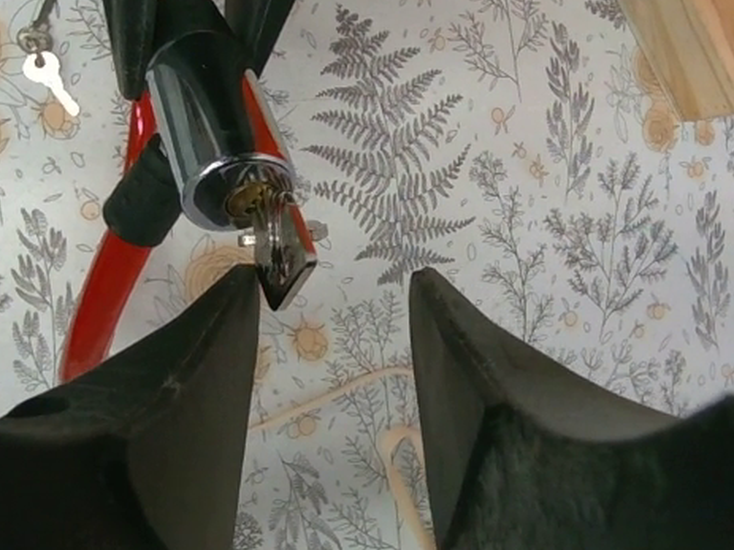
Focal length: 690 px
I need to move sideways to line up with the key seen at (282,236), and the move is 1 centimetre to the left.
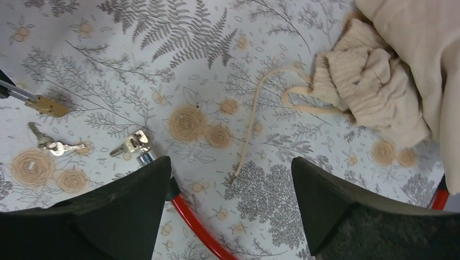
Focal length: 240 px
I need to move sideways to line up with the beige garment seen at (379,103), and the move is 16 centimetres to the right.
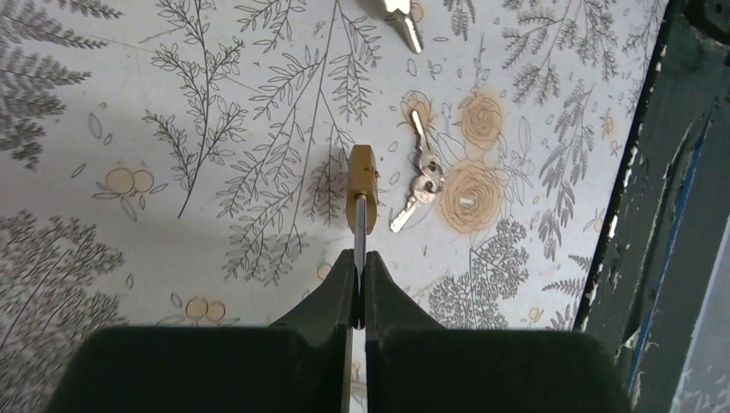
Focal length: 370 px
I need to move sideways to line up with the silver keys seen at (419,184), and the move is 3 centimetres to the right.
